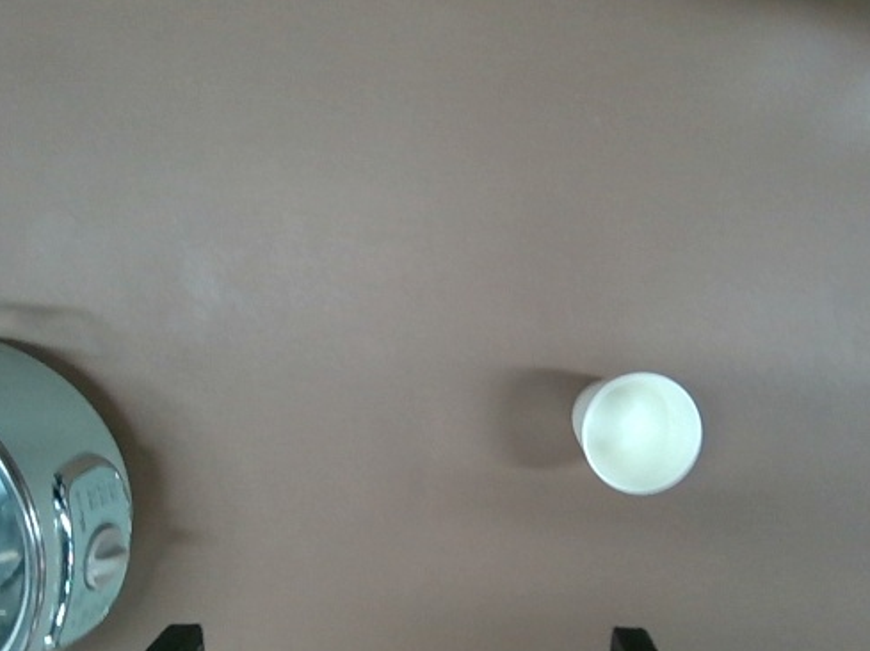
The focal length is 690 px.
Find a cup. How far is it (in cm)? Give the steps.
Position in the image: (636, 422)
Endpoints: (583, 449), (699, 418)
Size in pixels = √((699 − 583)² + (449 − 418)²) = 120 px
Real size ≈ 7.7 cm
Distance = focal length × real size ÷ size in pixels = 690 × 7.7 ÷ 120 = 44.3 cm
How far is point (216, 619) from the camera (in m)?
0.532
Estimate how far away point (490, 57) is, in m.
0.494
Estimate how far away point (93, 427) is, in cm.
47.2
